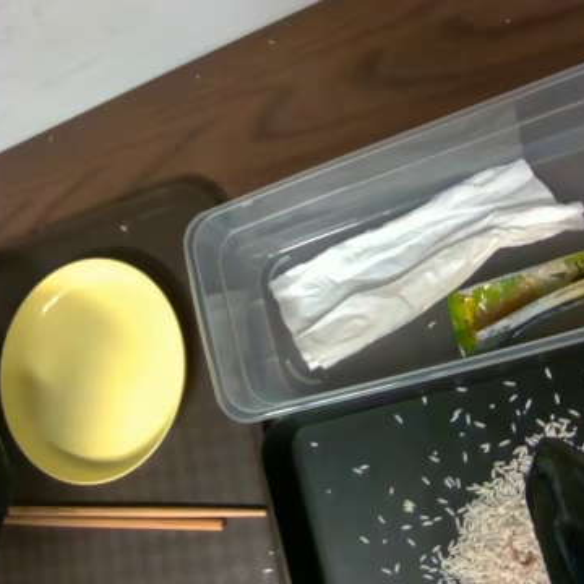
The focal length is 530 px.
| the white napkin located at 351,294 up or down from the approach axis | down |
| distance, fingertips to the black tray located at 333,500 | 0.31 metres |
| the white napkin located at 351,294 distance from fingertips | 0.29 metres |
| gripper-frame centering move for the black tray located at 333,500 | right: 0.05 metres, down: 0.22 metres |
